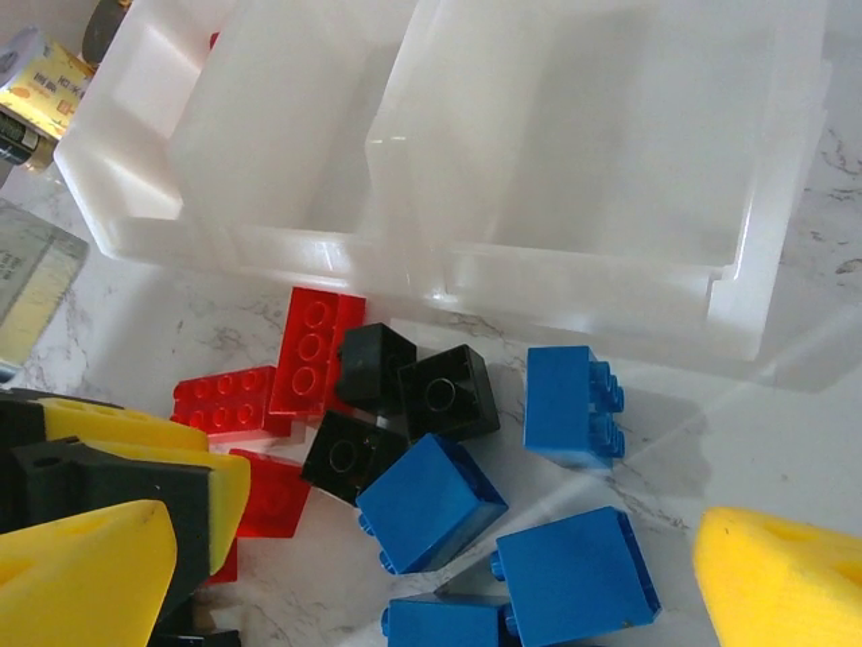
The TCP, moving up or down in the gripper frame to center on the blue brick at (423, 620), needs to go 3 inches down.
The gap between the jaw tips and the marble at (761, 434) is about 5 inches.
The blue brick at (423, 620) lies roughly 4 inches from the fingertips.
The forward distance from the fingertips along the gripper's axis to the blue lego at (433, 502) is 3 inches.
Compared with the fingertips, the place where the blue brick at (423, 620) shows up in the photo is lower.
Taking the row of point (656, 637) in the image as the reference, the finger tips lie above it.
